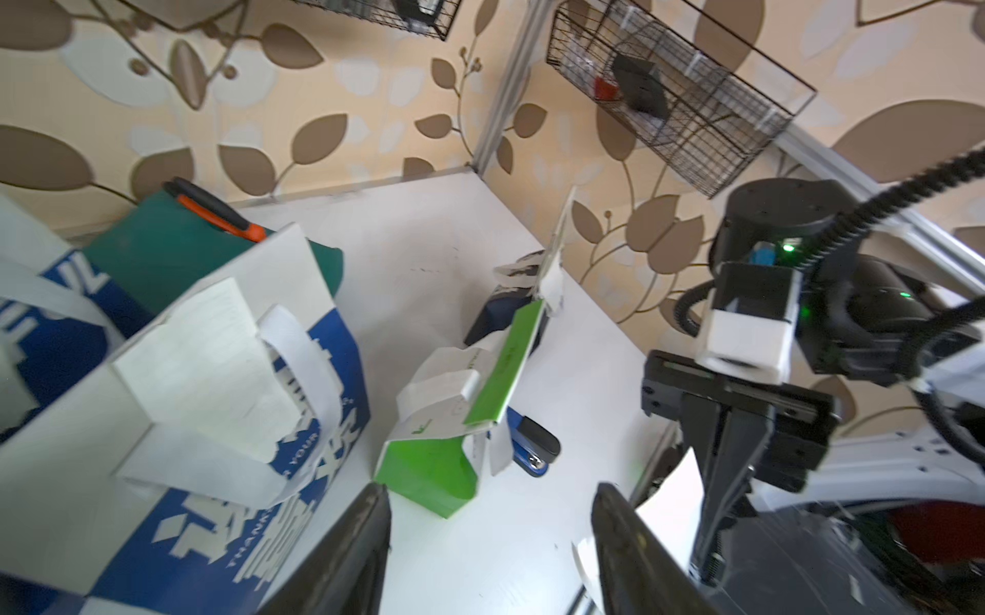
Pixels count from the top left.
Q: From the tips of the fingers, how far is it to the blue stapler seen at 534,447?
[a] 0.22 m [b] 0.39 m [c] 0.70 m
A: b
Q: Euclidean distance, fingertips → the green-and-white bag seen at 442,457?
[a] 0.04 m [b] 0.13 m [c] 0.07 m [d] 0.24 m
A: d
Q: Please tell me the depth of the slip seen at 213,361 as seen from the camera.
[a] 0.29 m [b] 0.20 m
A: b
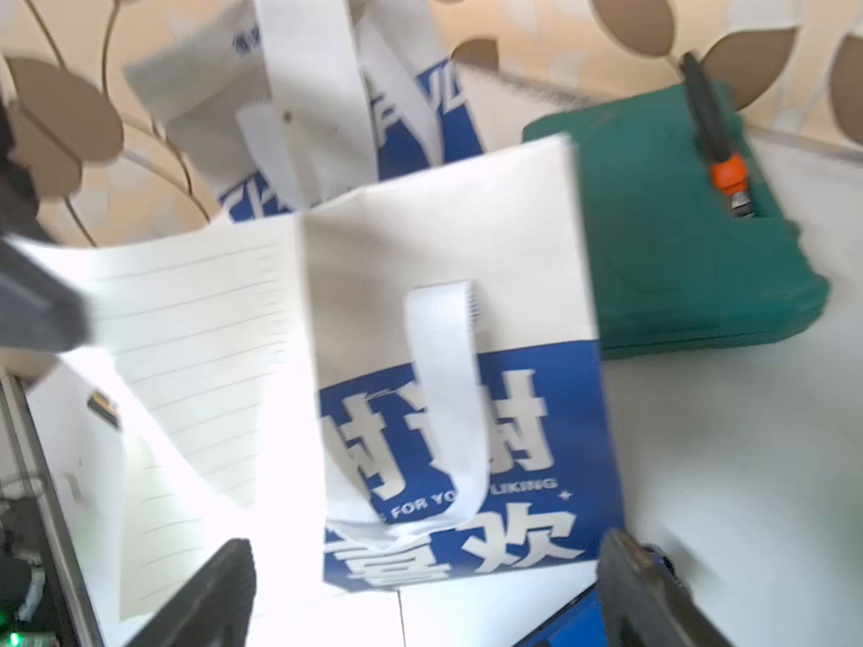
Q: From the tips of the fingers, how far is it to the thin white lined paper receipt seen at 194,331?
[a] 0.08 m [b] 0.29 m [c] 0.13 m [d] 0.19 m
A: a
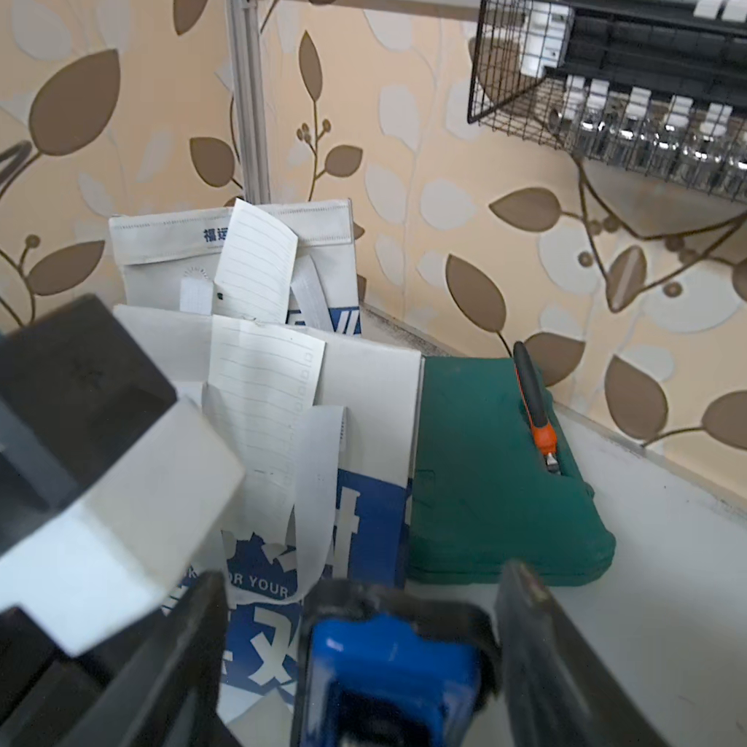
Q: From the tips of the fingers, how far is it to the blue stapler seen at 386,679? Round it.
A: 0.02 m
